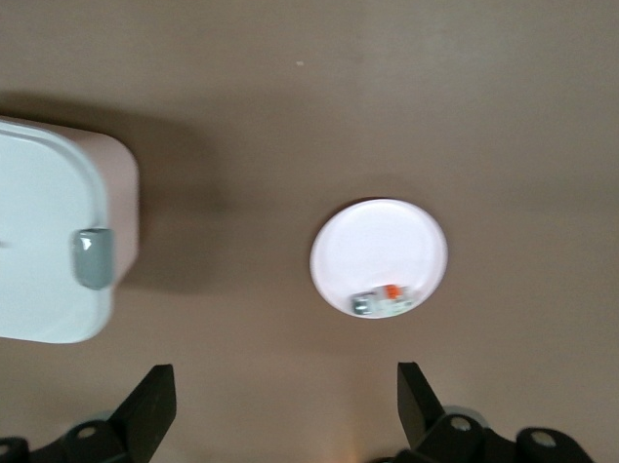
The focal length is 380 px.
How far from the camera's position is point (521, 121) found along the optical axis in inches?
18.37

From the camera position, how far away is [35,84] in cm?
46.4

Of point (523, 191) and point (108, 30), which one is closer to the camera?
point (108, 30)

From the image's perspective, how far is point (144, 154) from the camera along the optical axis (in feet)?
1.620

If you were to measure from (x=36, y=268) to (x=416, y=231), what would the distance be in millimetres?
447

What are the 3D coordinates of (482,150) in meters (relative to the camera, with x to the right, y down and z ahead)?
(0.223, -0.104, 0.482)

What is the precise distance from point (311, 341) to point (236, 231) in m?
0.215

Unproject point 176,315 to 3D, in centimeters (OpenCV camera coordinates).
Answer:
(-20.7, 13.1, 58.6)

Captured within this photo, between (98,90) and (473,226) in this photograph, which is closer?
(98,90)

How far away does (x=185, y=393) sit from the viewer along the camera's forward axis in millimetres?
645

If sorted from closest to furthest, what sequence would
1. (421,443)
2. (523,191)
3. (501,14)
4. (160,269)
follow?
1. (421,443)
2. (501,14)
3. (523,191)
4. (160,269)

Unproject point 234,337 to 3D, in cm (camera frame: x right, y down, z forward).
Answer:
(-11.8, 16.9, 59.9)

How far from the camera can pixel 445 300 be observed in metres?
0.565

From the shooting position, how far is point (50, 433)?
0.688 metres

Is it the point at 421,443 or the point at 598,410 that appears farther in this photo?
the point at 598,410

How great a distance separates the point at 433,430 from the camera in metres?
0.104

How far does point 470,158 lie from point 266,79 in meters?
0.277

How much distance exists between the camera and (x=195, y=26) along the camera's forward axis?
1.435 ft

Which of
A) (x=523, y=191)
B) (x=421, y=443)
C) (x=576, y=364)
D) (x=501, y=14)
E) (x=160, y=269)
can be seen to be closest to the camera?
(x=421, y=443)

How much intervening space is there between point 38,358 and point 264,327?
1.265ft

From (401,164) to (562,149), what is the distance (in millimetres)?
206

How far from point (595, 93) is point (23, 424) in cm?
103.2

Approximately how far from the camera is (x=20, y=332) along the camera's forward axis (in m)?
0.416
